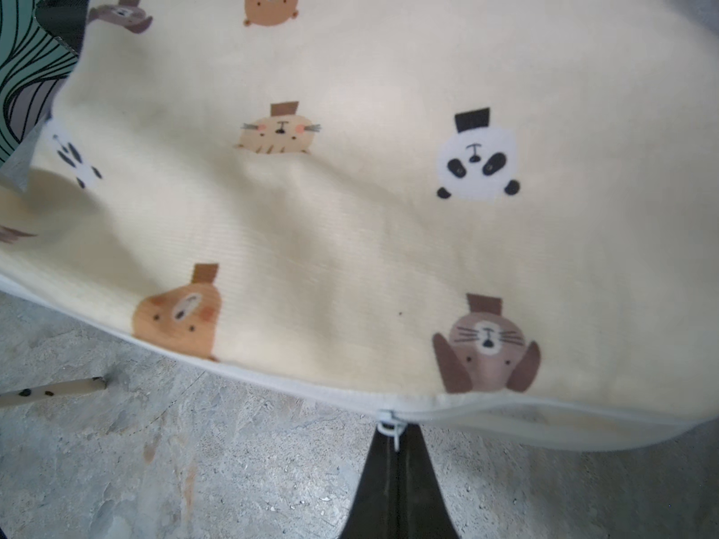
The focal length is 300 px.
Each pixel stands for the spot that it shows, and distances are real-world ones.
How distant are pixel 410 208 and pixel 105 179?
6.05 inches

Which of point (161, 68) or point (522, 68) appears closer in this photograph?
point (522, 68)

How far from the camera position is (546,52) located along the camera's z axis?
12.2cm

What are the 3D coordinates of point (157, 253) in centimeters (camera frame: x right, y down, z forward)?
(-7.5, -0.6, 12.2)

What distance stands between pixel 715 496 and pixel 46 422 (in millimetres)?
439

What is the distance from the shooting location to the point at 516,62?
0.407 ft

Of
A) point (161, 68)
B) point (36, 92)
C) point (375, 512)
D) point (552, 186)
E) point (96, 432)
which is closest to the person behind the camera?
point (375, 512)

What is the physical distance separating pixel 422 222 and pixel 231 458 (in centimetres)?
19.5

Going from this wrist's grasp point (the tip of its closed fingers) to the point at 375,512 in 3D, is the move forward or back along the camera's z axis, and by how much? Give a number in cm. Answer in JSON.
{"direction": "back", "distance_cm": 3.3}

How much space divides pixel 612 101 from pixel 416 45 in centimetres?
8.4

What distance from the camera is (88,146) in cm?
16.5

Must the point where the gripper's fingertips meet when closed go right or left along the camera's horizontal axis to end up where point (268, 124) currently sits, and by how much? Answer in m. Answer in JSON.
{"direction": "left", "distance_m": 0.053}

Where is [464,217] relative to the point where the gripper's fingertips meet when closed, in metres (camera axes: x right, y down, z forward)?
(0.029, -0.068, 0.012)

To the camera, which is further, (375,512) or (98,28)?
(98,28)

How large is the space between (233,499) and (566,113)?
265 millimetres

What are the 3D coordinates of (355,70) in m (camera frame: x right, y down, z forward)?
(-0.001, -0.086, 0.139)

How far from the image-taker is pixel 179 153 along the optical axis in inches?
6.14

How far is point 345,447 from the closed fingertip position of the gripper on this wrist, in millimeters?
105

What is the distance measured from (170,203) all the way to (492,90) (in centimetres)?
14.8

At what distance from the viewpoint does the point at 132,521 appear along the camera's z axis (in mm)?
216

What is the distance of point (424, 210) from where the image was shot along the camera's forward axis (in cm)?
10.9

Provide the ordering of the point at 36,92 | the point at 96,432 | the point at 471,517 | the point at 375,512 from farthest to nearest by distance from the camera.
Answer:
the point at 36,92, the point at 96,432, the point at 471,517, the point at 375,512

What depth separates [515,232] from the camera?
103 mm

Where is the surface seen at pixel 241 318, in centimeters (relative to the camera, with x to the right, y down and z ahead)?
(-3.4, 1.3, 9.2)

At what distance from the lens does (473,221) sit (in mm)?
106

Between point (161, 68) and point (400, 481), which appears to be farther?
point (161, 68)

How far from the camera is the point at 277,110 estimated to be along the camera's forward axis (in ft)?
0.500
